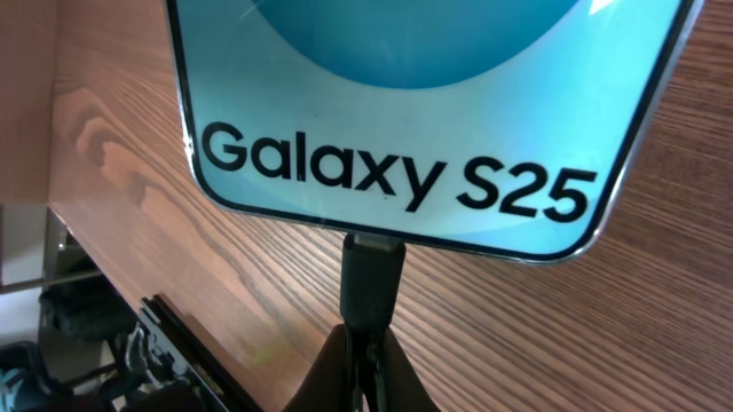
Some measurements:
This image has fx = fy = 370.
What depth would a depth sensor at the camera report for the spot at pixel [70, 89]?
1) 115 centimetres
2) 242 centimetres
3) 55 centimetres
=> 3) 55 centimetres
Estimate the distance that separates the spot at pixel [70, 89] and the spot at pixel [266, 172].
1) 66 centimetres
2) 32 centimetres
=> 1) 66 centimetres
How far do you reckon the spot at pixel [558, 324] is from the spot at pixel [417, 385]?
1) 5 centimetres
2) 9 centimetres
3) 3 centimetres
4) 16 centimetres
=> 4) 16 centimetres
Which is closer to where the photo was taken from, the spot at pixel [417, 385] or the spot at pixel [706, 45]?
1) the spot at pixel [706, 45]
2) the spot at pixel [417, 385]
=> 2) the spot at pixel [417, 385]
dist the spot at pixel [550, 274] to the spot at pixel [695, 184]?
1) 16 centimetres
2) 7 centimetres
3) 11 centimetres
=> 2) 7 centimetres
Camera distance of the spot at pixel [695, 184]?
1) 16 centimetres
2) 9 centimetres
=> 1) 16 centimetres
